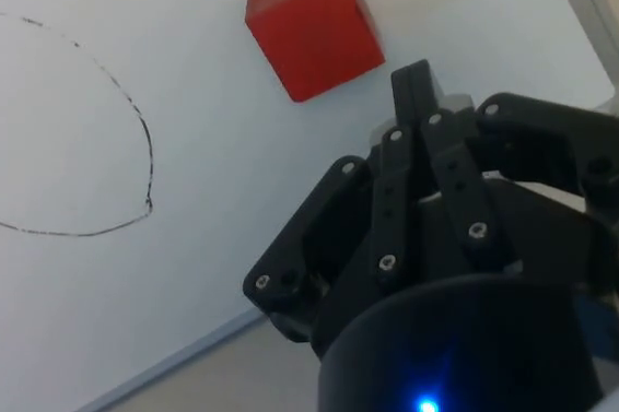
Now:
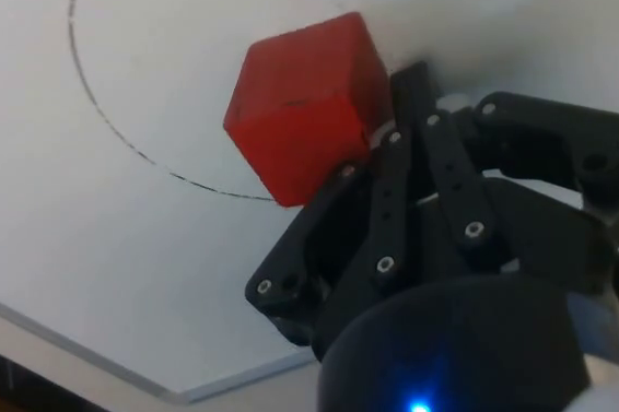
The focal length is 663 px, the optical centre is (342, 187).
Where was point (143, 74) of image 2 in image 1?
out of view
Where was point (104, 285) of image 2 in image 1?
out of view
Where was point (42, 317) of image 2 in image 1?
out of view
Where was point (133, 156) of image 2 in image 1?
out of view
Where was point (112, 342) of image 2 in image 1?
out of view
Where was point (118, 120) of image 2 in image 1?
out of view
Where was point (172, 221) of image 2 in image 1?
out of view
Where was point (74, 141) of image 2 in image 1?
out of view
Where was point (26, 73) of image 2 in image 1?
out of view
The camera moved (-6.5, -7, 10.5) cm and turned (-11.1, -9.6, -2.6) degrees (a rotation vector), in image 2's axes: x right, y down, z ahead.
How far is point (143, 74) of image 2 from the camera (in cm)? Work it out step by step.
In image 1: out of view, so can't triangulate
Depth by eye: about 28.6 cm
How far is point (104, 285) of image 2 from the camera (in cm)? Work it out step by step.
In image 1: out of view, so can't triangulate
Depth by eye: about 42.2 cm
